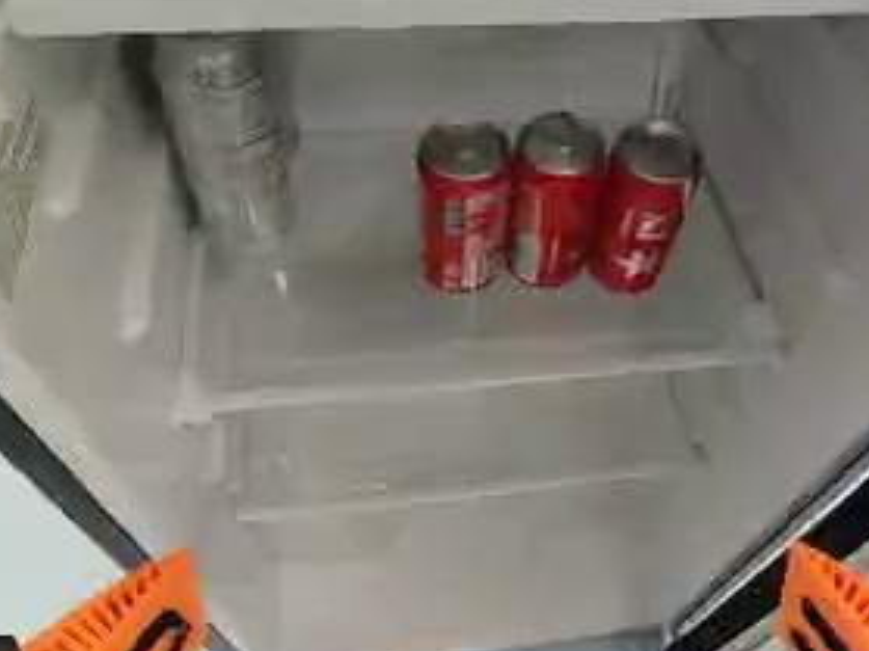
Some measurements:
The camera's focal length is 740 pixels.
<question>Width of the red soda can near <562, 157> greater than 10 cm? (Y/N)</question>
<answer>N</answer>
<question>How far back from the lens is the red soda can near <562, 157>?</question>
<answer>The depth of the red soda can near <562, 157> is 43.9 cm.</answer>
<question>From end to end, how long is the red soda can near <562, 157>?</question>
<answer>In real life, the red soda can near <562, 157> is about 11.0 cm long.</answer>
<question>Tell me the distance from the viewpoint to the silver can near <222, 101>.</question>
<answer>The distance between the camera and the silver can near <222, 101> comes out to 41.2 cm.</answer>
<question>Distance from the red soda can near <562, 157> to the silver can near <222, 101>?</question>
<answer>The direct distance between the silver can near <222, 101> and the red soda can near <562, 157> works out to 19.4 cm.</answer>
